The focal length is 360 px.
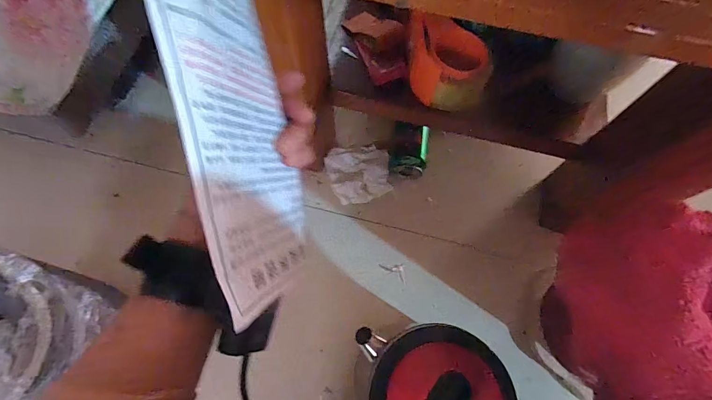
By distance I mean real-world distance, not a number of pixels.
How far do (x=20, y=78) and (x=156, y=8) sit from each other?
0.39 m

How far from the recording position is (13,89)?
1.308 ft

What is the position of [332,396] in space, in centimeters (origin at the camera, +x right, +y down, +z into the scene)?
(-3.4, 28.9, 52.7)

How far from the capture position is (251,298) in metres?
0.18

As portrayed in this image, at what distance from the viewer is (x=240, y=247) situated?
18.2 centimetres

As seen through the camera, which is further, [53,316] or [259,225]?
[53,316]

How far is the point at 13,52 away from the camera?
396mm

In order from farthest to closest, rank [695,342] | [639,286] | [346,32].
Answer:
[346,32]
[639,286]
[695,342]

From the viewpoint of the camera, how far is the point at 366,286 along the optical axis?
58.6 centimetres

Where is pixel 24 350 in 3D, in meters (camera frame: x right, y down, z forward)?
(-0.270, 0.123, 0.292)

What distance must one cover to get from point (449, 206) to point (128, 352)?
524 mm

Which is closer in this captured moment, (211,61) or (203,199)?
(203,199)

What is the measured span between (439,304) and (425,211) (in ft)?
0.55

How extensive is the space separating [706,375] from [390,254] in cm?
46.4

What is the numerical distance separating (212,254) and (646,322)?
7.99 inches

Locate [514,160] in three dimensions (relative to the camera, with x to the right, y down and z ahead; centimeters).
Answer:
(29.5, -7.4, 66.5)

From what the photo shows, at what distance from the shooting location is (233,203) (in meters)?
0.18

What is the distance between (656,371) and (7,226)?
0.78 metres

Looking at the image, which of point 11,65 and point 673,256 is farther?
point 11,65

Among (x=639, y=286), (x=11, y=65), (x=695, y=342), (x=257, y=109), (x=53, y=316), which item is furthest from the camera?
(x=11, y=65)

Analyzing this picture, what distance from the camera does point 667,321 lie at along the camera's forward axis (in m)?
0.16

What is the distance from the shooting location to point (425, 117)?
0.63m

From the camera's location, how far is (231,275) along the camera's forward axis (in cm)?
17.1
